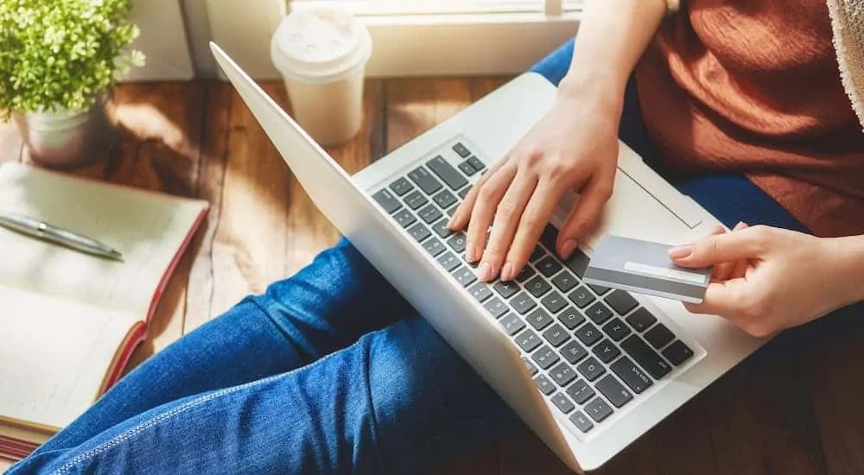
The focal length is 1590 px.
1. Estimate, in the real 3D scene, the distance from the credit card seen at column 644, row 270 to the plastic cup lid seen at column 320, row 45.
43.7 cm
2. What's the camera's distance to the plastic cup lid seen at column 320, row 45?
139.1 cm
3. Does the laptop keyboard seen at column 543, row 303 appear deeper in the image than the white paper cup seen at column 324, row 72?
no
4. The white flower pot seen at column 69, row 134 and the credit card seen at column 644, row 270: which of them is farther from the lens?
the white flower pot
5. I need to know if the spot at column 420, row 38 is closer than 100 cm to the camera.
no
